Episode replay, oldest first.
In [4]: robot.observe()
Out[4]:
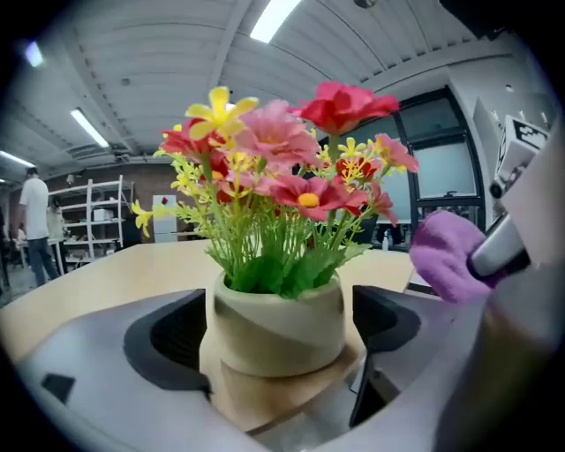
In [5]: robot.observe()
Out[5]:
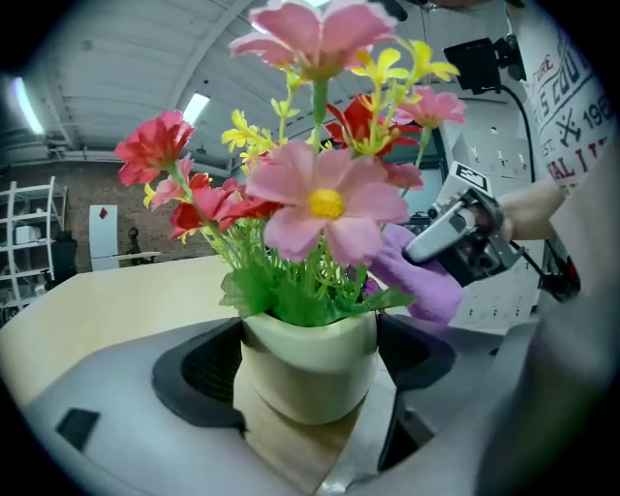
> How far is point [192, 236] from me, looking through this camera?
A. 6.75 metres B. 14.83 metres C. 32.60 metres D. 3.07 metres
D.
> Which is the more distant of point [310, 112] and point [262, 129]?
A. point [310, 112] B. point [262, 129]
B.
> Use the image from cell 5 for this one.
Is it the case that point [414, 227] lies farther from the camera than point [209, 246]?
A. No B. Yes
A.
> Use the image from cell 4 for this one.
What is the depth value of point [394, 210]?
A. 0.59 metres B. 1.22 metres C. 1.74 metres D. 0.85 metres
C.
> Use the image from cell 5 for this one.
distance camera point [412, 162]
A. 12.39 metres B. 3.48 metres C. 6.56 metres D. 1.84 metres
D.
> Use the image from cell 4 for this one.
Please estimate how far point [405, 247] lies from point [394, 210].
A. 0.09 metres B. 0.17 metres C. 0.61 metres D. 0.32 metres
C.
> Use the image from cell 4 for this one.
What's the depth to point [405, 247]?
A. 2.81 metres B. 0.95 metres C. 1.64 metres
C.
